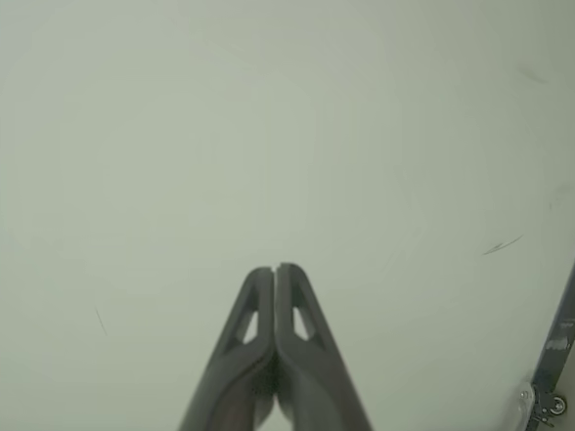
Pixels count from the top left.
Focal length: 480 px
Quick one: depth of the spot at (73, 15)? Reply in plain English.
Along the camera's viewing axis, the spot at (73, 15) is 64.4 centimetres out.
In this photo, does the spot at (231, 170) lie less than 130 centimetres from the point the shot was taken from?
Yes
camera to the spot at (355, 159) distance pls
Reply in plain English.
From where the picture was taken, the spot at (355, 159) is about 73.5 centimetres away.
Does the spot at (467, 418) fall at a range of less than 200 centimetres from the camera?
Yes
distance from camera to the spot at (294, 25)? Reply in plain English.
Looking through the camera, the spot at (294, 25) is about 66.5 centimetres away.
More than 40 centimetres between the camera and the spot at (324, 194)?
Yes
Is the spot at (448, 283) less than 39 centimetres out from the lens?
No
